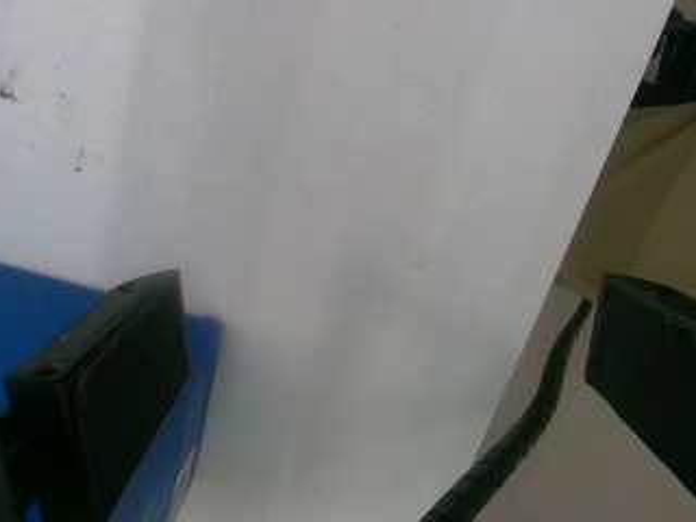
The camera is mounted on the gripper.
Question: Relative to the camera, is the point at x=68, y=364 nearer than the point at x=592, y=127? Format: JSON
Answer: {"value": true}

Question: Is the point at x=675, y=425 nearer than 4 centimetres to the camera or not? Format: JSON
Answer: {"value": false}

Question: What's the distance between the point at x=68, y=364 and the point at x=514, y=303? In centimetres, please. Format: JSON
Answer: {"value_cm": 19.7}

Question: What is the depth value of the point at x=203, y=57? In centimetres, please. Format: JSON
Answer: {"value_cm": 19.7}

Question: So how far away from us is the point at x=44, y=122 in this picture? In centimetres, please. Format: JSON
Answer: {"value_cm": 20.7}

Question: What's the z-distance of the point at x=610, y=122 from the camera? In centimetres, please. Format: JSON
Answer: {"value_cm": 20.0}

